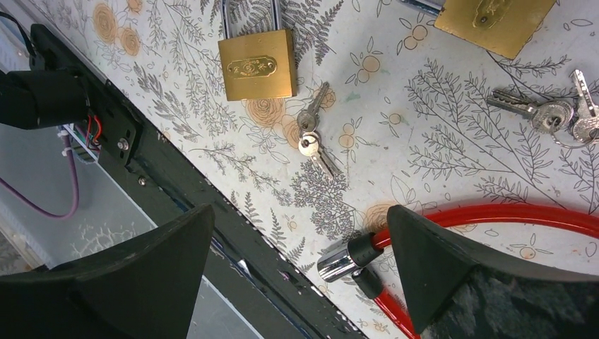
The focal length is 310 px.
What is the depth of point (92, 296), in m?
0.064
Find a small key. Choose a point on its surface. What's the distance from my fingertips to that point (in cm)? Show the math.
Where the fingertips would meet: pixel (300, 210), depth ≈ 14.9 cm
Small key: pixel (585, 128), depth ≈ 17.4 cm
Forward = object depth − fingertip depth = 17.4 − 14.9 = 2.5 cm
Right of the fingertips ≈ 16.4 cm
Down from the fingertips ≈ -4.4 cm
Total distance = √(forward² + right² + down²) = √(2.5² + 16.4² + (-4.4)²) = 17.2 cm
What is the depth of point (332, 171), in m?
0.261
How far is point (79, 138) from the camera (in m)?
0.424
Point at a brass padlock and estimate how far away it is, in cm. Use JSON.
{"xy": [256, 54], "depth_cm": 23.9}
